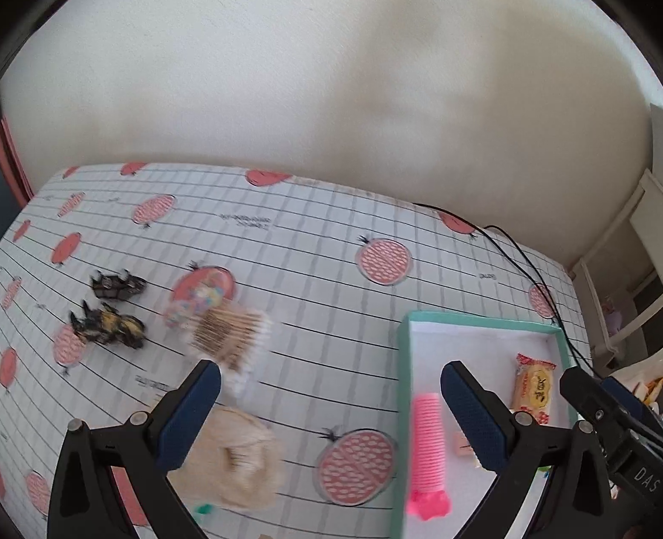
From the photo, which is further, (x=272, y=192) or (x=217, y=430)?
(x=272, y=192)

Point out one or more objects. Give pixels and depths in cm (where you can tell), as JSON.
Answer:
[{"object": "pink hair roller", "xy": [428, 442], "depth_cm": 15.6}, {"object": "teal-rimmed tray", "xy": [405, 378], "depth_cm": 19.4}, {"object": "pastel hair tie", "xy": [198, 300]}, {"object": "checked tablecloth", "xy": [312, 268], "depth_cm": 27.4}, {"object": "snack packet", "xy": [534, 386], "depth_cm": 18.4}]

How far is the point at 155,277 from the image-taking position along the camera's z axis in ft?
0.793

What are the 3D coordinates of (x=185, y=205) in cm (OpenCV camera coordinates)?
(-20.1, -9.2, 31.5)

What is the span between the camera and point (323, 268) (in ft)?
0.906

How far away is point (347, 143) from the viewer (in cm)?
38.8

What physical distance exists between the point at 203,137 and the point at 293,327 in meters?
0.412

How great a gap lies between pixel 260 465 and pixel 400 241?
28.1cm

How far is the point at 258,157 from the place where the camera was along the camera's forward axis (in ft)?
1.422

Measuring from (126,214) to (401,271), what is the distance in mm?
392

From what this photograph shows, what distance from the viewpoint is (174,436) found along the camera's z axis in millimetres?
59

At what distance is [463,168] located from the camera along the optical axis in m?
0.368

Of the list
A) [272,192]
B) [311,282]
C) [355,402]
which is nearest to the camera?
[355,402]

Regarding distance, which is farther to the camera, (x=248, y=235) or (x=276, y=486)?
(x=248, y=235)

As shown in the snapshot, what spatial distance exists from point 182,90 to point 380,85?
0.348m

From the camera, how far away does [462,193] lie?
0.401m

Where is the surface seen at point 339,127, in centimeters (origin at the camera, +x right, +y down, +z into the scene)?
(1.3, -22.4, 37.0)

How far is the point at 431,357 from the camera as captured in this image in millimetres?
224
